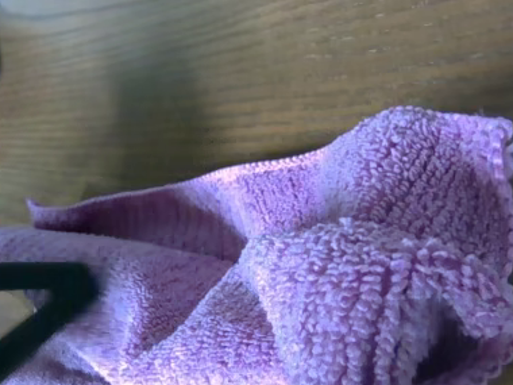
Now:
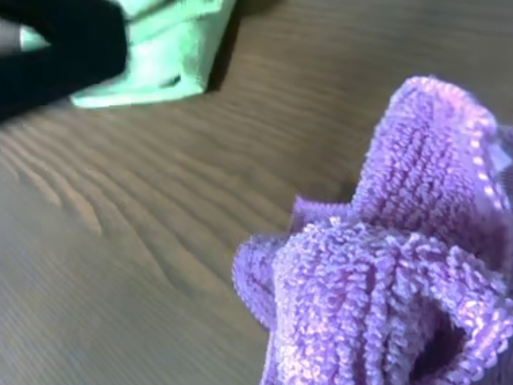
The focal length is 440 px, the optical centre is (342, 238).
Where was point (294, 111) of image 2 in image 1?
[22, 152]
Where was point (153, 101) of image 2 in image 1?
out of view
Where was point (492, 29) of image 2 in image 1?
[106, 47]
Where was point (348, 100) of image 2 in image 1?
[47, 131]
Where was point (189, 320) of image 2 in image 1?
out of view
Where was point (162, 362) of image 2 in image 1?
out of view
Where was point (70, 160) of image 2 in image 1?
out of view
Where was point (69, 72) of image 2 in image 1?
moved
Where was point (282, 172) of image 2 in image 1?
[24, 199]
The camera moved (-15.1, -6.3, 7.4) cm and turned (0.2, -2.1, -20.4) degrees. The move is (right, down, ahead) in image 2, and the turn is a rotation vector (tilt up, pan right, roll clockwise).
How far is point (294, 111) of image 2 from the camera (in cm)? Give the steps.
Same point in image 1: (22, 152)
Lens distortion: small
Corrected for the turn = (22, 152) rotated by (-0.2, 2.1, 20.4) degrees = (94, 55)
Parallax in x = 94 - 294 = -200 px
Pixels from centre = 94 - 342 = -248 px
Depth = (focal length * move right - pixels from centre * move ahead) / parallax = (440 * (-15.1) - (-248) * 7.4) / (-200) = (-6644 - (-1835.2)) / (-200) = -4808.8 / (-200) = 24.0 cm
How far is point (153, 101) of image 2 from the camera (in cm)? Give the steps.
Same point in image 1: out of view, so can't triangulate
Depth by eye ~ 29.5 cm
